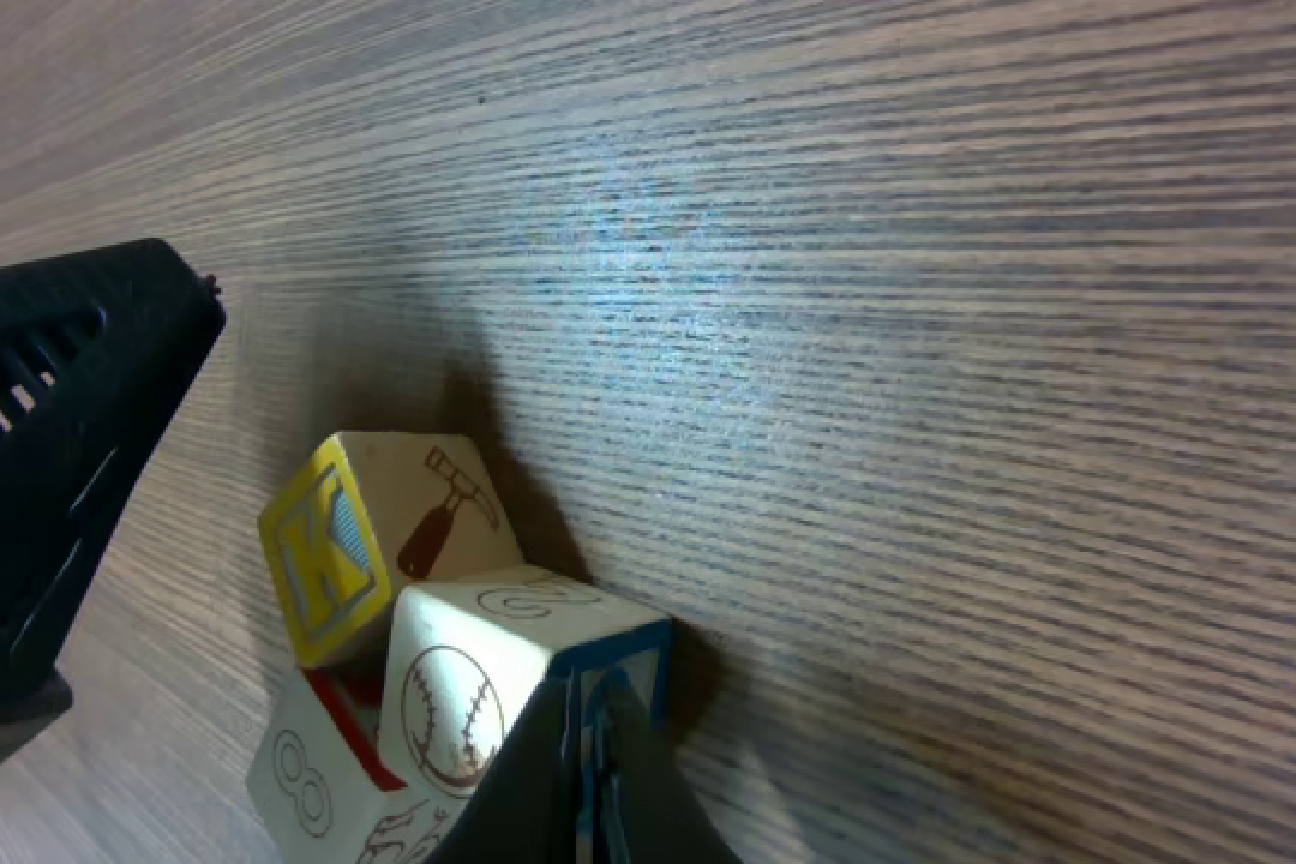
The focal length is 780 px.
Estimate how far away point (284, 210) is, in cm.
19.2
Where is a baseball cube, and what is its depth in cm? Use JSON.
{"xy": [339, 812], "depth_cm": 12.0}
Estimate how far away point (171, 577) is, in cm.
22.4
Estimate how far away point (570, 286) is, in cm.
13.4
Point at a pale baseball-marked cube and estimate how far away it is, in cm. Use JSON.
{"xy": [382, 519], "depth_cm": 12.1}
